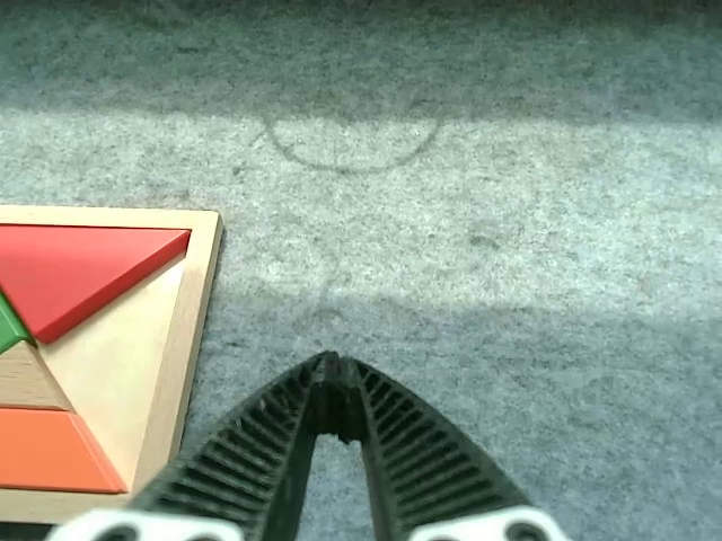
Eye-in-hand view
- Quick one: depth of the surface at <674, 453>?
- 0.180 metres.
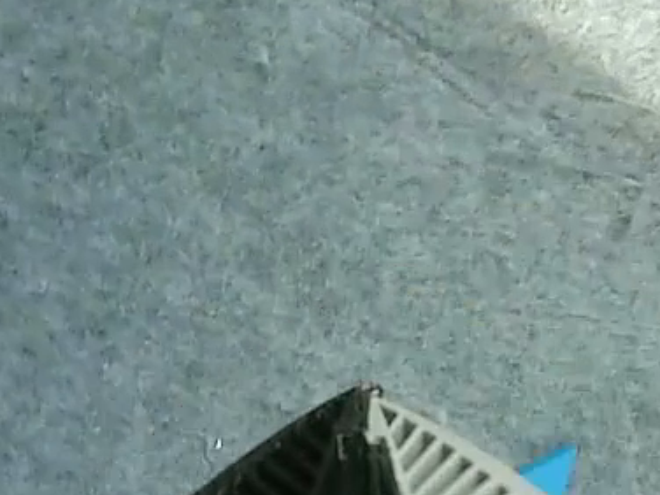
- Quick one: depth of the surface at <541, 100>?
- 0.255 metres.
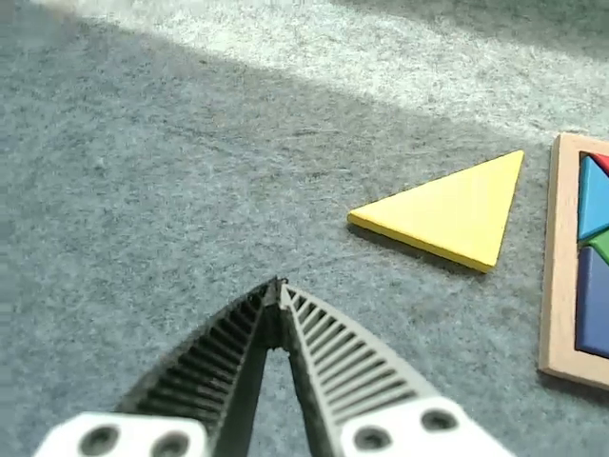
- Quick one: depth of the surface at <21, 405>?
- 0.175 metres.
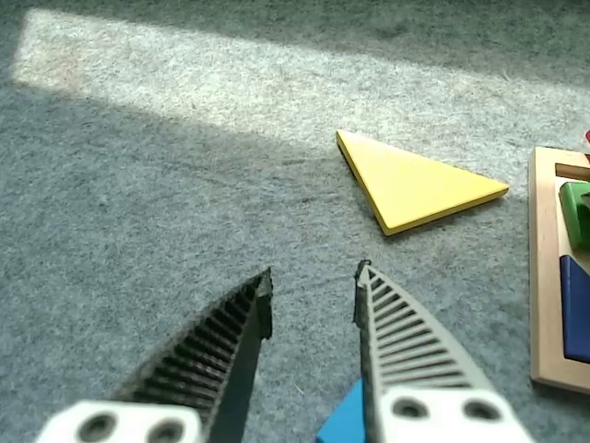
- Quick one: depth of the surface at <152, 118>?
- 0.257 metres.
